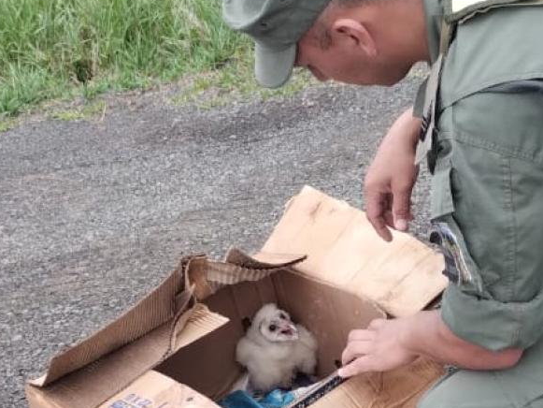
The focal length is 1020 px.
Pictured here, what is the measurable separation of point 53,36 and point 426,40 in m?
4.58

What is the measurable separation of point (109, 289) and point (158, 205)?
0.67m

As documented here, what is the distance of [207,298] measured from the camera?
257 centimetres

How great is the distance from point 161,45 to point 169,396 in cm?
408

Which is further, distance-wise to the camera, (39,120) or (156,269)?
(39,120)

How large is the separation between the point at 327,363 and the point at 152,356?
67cm

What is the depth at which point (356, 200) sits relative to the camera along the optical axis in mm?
3934

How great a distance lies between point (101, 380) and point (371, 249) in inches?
28.5

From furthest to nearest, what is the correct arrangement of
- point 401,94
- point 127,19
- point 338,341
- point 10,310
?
1. point 127,19
2. point 401,94
3. point 10,310
4. point 338,341

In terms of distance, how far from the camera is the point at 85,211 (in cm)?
428

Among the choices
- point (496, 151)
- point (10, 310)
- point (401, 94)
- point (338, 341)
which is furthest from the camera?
point (401, 94)

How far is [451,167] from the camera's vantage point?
1669 millimetres

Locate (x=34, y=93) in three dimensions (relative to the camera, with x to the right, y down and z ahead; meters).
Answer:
(-1.29, -0.60, 5.63)

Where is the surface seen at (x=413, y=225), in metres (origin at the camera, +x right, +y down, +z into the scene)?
(0.52, 0.08, 3.71)

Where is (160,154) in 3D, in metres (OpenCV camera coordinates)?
(-0.51, -0.23, 4.74)

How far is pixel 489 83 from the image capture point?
1.62m

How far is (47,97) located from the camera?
18.5ft

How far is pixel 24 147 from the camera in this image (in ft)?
16.5

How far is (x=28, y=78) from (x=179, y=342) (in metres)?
3.81

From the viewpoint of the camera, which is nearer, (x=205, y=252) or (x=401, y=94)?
(x=205, y=252)

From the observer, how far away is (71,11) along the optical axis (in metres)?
6.15

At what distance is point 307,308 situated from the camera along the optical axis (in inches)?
107

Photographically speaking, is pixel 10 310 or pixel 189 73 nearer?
pixel 10 310
